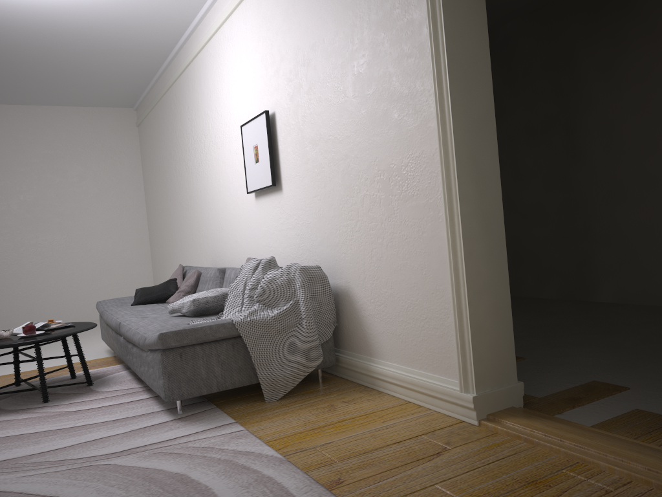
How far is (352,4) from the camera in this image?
128 inches

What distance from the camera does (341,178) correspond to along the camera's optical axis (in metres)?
3.54

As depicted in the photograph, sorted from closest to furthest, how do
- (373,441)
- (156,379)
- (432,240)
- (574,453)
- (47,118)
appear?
(574,453)
(373,441)
(432,240)
(156,379)
(47,118)

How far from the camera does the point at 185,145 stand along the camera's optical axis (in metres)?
6.66

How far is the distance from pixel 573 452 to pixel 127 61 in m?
6.50

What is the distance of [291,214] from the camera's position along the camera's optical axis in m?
4.24

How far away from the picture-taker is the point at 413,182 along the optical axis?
2910 mm

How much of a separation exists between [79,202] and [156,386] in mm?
6237

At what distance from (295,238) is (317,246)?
0.36 metres

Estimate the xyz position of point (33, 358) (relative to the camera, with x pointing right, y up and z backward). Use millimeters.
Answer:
(-2164, -741, -3875)

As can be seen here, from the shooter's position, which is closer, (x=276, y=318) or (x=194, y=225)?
(x=276, y=318)

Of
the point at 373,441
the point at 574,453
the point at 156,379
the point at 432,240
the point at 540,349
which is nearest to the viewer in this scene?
the point at 574,453

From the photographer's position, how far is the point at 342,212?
357 cm

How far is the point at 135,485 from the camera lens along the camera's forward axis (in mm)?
2290

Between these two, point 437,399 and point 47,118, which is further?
point 47,118

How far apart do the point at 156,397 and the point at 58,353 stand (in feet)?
9.38

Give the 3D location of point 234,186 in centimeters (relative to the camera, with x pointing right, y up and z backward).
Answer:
(-111, 58, -530)

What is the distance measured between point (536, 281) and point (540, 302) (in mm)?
427

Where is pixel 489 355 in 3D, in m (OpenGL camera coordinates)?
(0.63, -0.50, -2.69)

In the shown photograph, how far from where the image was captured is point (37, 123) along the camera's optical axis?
8320 millimetres

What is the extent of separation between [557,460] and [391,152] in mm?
1683

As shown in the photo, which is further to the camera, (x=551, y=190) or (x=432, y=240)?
(x=551, y=190)

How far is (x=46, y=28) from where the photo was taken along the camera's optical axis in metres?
5.61
